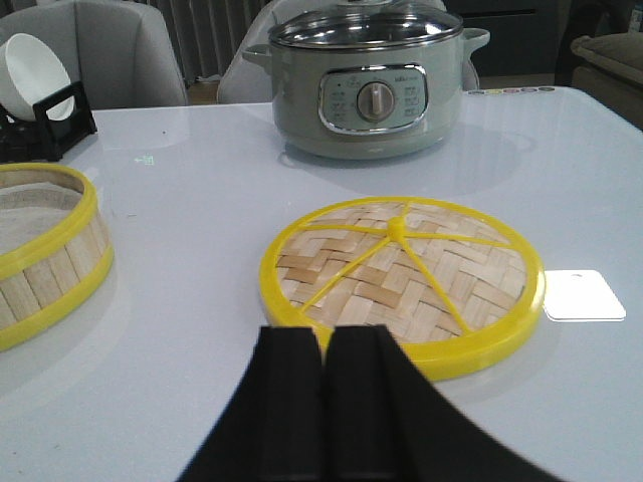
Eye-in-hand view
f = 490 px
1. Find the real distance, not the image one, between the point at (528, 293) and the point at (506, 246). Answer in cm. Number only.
5.7
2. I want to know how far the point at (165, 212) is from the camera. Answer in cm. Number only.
53.0
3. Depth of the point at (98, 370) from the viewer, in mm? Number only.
338
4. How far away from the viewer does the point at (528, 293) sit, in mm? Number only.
341
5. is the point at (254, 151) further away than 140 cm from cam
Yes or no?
No
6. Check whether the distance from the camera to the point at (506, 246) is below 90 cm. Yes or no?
Yes
